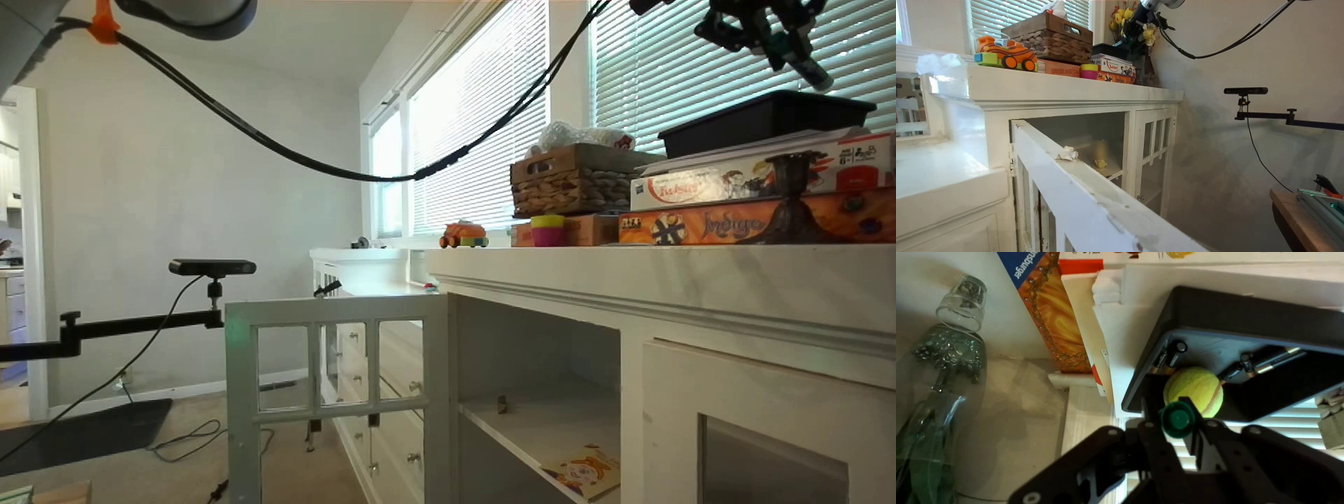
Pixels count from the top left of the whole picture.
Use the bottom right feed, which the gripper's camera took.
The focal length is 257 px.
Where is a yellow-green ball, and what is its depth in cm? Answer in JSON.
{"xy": [1197, 388], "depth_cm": 26.2}
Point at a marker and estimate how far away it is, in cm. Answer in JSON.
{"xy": [1178, 419], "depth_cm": 14.3}
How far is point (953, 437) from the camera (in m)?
0.39
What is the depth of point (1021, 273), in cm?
26.6
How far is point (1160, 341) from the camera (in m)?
0.17
